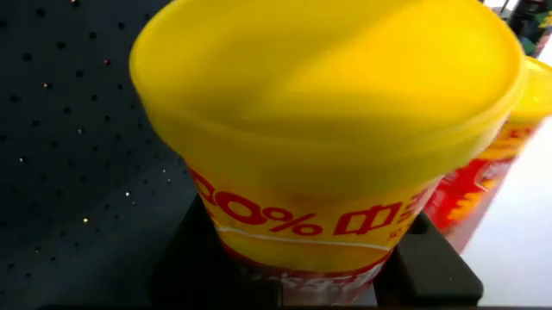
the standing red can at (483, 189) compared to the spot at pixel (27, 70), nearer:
standing red can at (483, 189)
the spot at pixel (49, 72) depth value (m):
0.25
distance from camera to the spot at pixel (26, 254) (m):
0.30
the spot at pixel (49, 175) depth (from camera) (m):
0.28
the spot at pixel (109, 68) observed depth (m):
0.28
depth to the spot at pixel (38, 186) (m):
0.28
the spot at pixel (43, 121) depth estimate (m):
0.26
